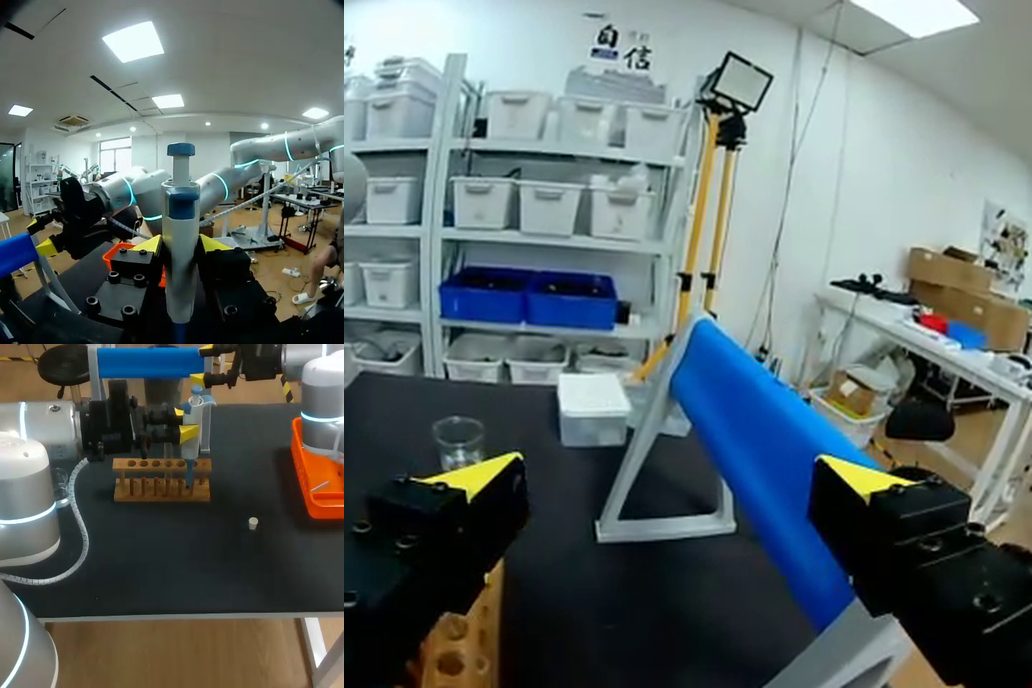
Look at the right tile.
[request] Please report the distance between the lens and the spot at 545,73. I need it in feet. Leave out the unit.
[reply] 6.0
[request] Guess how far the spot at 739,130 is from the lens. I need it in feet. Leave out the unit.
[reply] 5.7
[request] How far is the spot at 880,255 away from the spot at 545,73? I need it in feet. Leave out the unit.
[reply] 8.9
